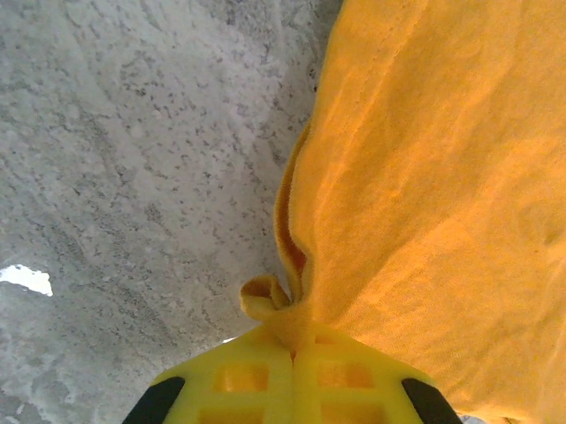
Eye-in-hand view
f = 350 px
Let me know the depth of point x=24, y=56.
about 6.5 cm
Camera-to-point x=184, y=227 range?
about 8.4 cm
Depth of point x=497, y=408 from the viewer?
about 12.8 cm
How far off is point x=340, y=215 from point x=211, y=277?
about 3.8 cm
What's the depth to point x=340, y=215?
about 9.4 cm
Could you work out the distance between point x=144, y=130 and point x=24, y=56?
about 2.4 cm
